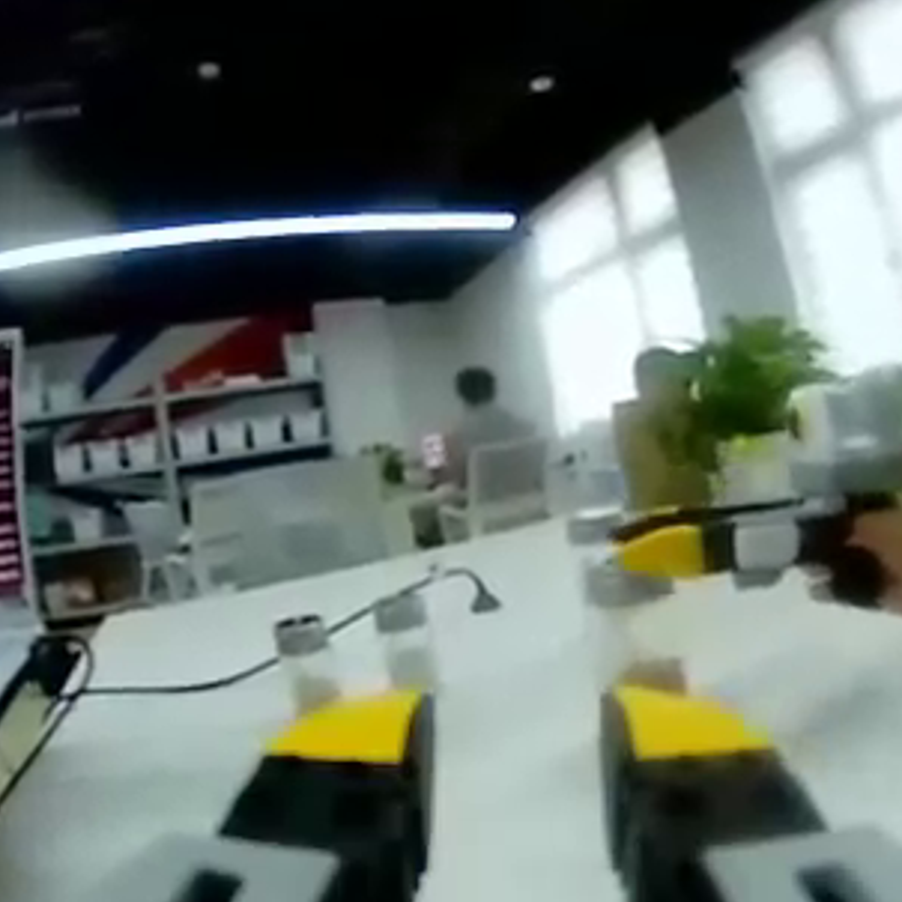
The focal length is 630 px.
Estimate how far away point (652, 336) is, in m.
3.80
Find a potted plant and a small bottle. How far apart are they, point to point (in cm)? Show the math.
Potted plant: at (727, 428), depth ≈ 115.3 cm
Small bottle: at (303, 637), depth ≈ 45.1 cm
Offset across the image ≈ 58.9 cm
Depth offset = 115.3 - 45.1 = 70.2 cm
Straight-line distance = √(offset across the image² + depth offset²) = √(58.9² + 70.2²) = 91.6 cm
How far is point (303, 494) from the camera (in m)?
1.69
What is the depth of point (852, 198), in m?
2.43
